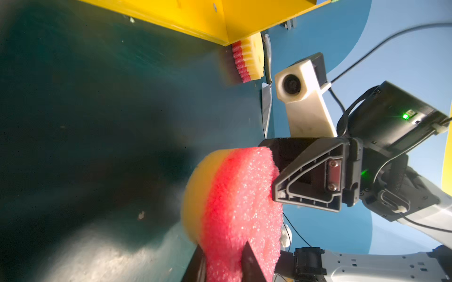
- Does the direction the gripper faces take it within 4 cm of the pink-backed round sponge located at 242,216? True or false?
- true
